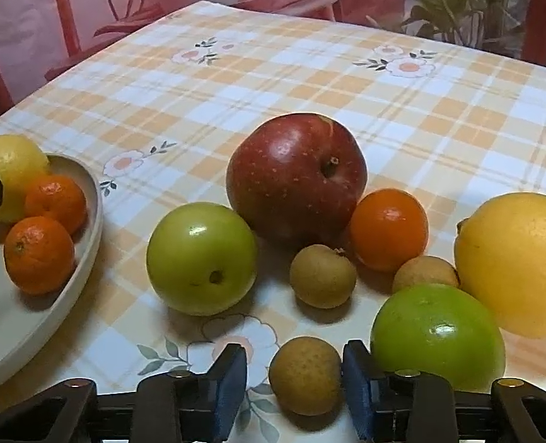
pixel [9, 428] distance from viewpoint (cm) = 7
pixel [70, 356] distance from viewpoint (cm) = 20
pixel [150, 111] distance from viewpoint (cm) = 36
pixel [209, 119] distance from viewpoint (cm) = 33
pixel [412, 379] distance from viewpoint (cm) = 10
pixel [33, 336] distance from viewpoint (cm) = 18
